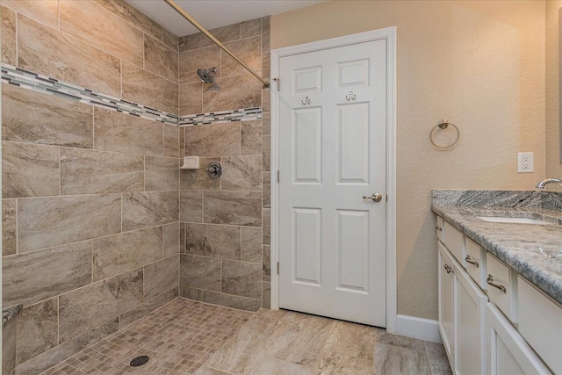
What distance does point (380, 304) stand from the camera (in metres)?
2.12

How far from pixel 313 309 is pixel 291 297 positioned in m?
0.20

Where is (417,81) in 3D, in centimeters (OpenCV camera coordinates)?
(95, -74, 202)

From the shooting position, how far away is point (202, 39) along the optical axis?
8.75ft

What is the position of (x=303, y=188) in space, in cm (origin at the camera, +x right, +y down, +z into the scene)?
(18, 1, 234)

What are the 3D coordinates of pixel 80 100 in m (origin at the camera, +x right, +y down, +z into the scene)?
(-1.34, -0.58, 1.94)

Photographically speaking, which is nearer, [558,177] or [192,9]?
[558,177]

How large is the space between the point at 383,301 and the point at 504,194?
42.1 inches

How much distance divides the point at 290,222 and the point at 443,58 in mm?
1604

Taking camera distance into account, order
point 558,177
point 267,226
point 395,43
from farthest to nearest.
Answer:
point 267,226 → point 395,43 → point 558,177

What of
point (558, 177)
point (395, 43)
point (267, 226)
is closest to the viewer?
point (558, 177)

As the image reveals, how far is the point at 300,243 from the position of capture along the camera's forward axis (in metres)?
2.37

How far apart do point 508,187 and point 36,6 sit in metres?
3.07

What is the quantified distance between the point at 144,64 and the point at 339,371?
8.68 ft

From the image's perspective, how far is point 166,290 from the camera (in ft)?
8.61

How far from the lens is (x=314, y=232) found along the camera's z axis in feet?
7.61

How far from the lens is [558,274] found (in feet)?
2.23

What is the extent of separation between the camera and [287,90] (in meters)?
2.37

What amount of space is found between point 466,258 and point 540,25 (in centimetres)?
160

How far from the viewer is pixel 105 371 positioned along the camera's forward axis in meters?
1.75

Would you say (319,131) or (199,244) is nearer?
(319,131)

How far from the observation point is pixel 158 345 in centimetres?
200

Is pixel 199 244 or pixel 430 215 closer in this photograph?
pixel 430 215
